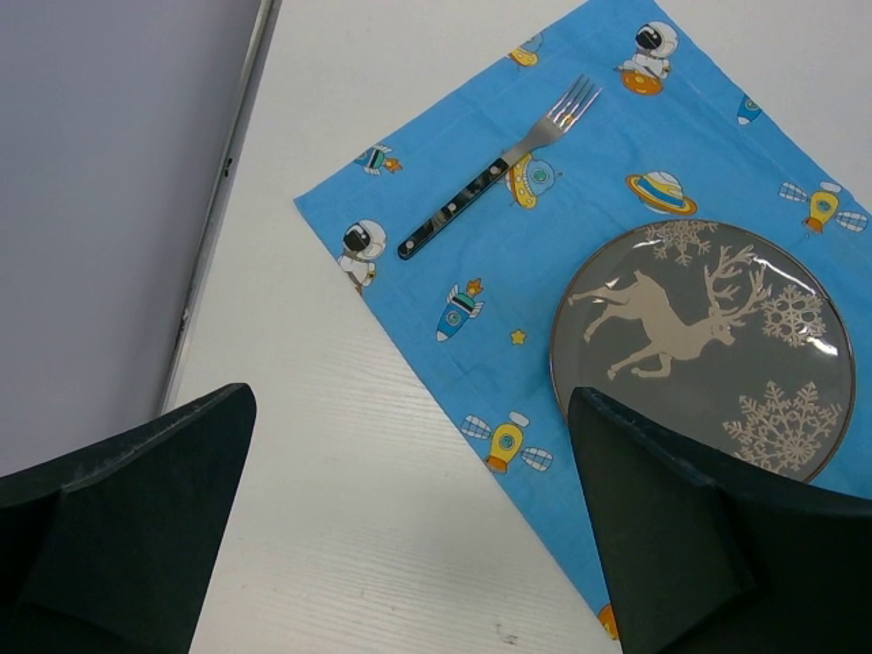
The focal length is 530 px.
**Question:** Sideways distance, fingertips to the fork @ (577, 101) in m?
**Answer:** Right 0.128 m

**Question:** Sideways distance, fingertips to the blue printed cloth @ (468, 307) in m?
**Answer:** Right 0.034 m

**Question:** Sideways distance, fingertips to the reindeer plate @ (695, 320) in m?
**Answer:** Right 0.203 m

**Question:** How far into the scene is the blue printed cloth @ (468, 307), counting from the camera in m?
**Answer:** Approx. 0.416 m

